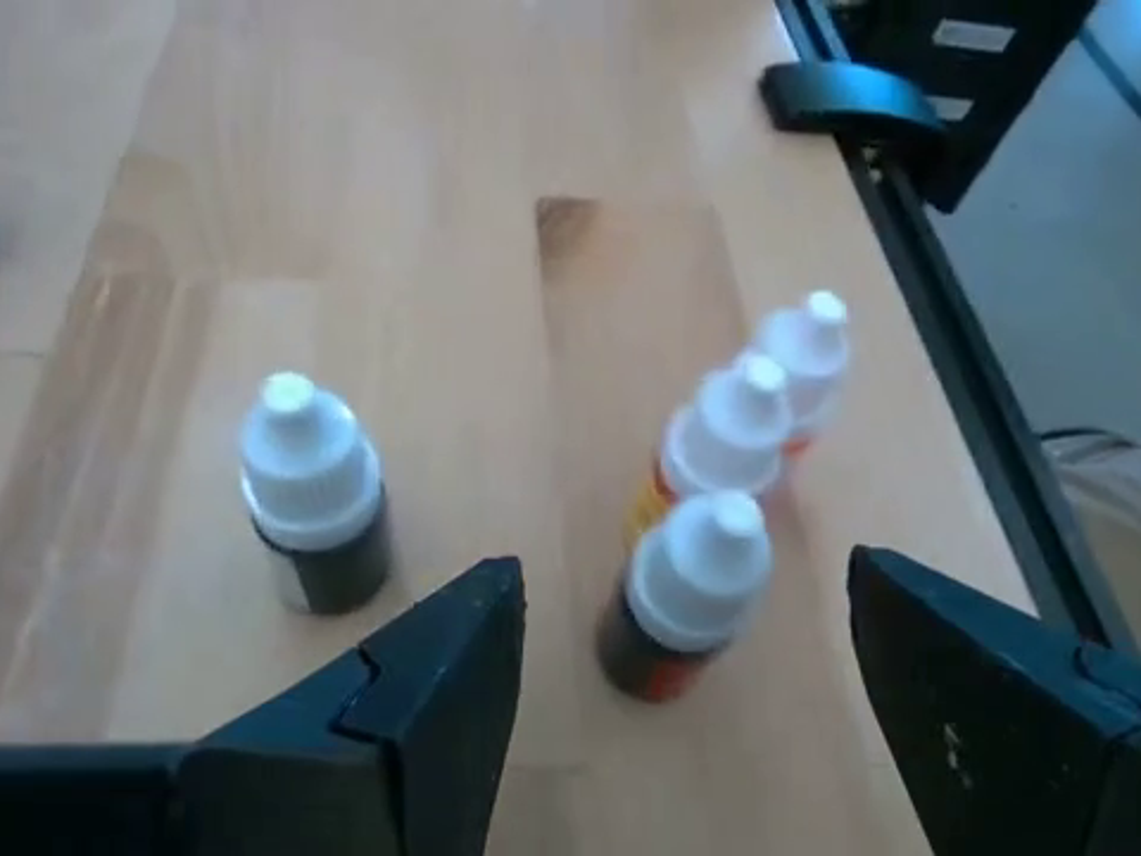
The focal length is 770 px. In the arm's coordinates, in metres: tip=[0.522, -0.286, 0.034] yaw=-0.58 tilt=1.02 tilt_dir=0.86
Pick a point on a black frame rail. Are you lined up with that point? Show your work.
Black frame rail: pixel (916, 227)
Where the gripper would land if lowered vertically: (681, 570)
Gap right in the picture ≈ 0.080 m
Gap up in the picture ≈ 0.126 m
Picture right, in the arm's axes = (cos(yaw), sin(yaw)) = (cos(-0.58), sin(-0.58)) = (0.836, -0.548)
Picture up, in the arm's axes = (-sin(yaw), cos(yaw)) = (0.548, 0.836)
Move = gap right × picture right + gap up × picture up = 0.080 × (0.836, -0.548) + 0.126 × (0.548, 0.836) = (0.136, 0.061) m
Goal = tip + move = (0.522, -0.286) + (0.136, 0.061) = (0.658, -0.225) m
Distance to move = √(0.136² + 0.061²) = 0.149 m
Lined up (within 0.02 m)? 0.149 ≥ 0.02, so no
